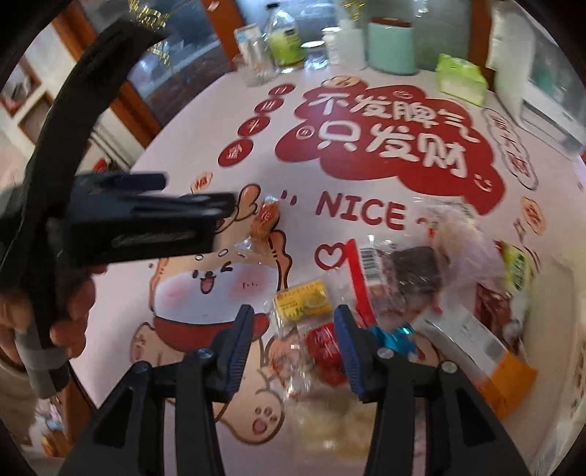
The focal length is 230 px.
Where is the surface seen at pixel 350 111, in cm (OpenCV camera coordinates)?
(8.8, -21.8, 29.0)

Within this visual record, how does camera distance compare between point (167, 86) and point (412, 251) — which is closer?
point (412, 251)

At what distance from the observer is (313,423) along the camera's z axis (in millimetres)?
146

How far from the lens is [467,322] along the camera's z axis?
0.13 meters

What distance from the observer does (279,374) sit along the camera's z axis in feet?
0.56

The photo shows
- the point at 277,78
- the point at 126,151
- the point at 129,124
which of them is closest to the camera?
the point at 277,78

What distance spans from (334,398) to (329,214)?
0.17 metres

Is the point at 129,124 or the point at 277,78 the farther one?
the point at 129,124

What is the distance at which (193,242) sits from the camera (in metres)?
0.10

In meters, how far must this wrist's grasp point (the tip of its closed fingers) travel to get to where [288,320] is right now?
0.05

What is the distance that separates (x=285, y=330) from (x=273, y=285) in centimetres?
4.3

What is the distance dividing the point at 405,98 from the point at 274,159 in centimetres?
26.4

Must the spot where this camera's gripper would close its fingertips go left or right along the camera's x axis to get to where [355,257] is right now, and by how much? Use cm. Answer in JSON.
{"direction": "right", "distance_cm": 5.4}

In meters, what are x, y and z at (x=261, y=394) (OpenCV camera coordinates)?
(-0.028, 0.124, 0.165)

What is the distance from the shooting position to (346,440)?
133 millimetres

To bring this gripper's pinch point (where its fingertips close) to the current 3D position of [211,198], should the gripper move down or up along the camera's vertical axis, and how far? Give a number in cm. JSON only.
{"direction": "up", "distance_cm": 6.8}

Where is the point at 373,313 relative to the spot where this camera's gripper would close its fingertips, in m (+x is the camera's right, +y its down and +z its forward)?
(0.065, 0.014, 0.044)

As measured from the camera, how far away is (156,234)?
3.31 inches

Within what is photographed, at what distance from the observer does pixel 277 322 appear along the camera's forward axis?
7.47 inches

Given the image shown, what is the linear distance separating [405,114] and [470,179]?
0.15 m

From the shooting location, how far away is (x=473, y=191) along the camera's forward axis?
0.19 meters

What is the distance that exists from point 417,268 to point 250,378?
171mm

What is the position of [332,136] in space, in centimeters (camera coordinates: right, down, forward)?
(5.3, -15.7, 27.2)

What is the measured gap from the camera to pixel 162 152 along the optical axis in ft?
1.24

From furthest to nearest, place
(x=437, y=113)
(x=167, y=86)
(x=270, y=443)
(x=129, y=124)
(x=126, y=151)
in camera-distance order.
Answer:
(x=126, y=151) > (x=167, y=86) > (x=129, y=124) > (x=437, y=113) > (x=270, y=443)

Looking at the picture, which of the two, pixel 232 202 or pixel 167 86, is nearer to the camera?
pixel 232 202

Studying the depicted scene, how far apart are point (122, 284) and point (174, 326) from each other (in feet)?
0.44
